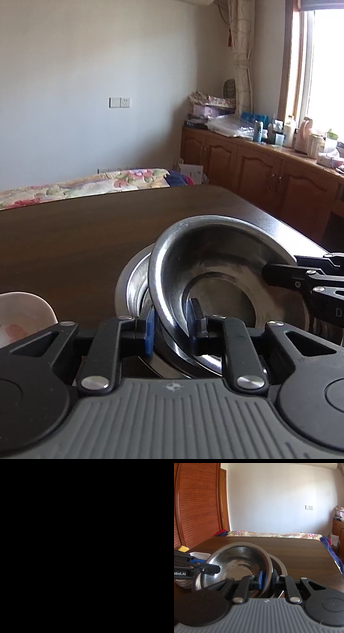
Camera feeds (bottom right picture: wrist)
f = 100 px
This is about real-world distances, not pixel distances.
As the crow flies, the point at column 250, row 484 to the point at column 295, row 525 is one hundred forty centimetres.
A string stretched from the steel bowl at column 240, row 560 to the white dish at column 200, row 555 would measure twenty-one centimetres.
Measured from the camera, the farther of the steel bowl at column 240, row 560 and the wooden wardrobe at column 194, row 502 is the wooden wardrobe.
Along the camera's viewing axis, the point at column 305, row 470 is one hundred thirty-six centimetres out.
Out of the white dish at column 200, row 555 and the point at column 250, row 484, closest to the camera is the white dish at column 200, row 555.
The point at column 202, row 484 sits eighty-seven centimetres from the camera.
Along the camera's viewing axis, the point at column 252, row 502 is two hundred four centimetres out.
Comparing the point at column 286, row 553 and the point at column 300, row 575, the smaller distance from the camera belongs to the point at column 300, row 575.
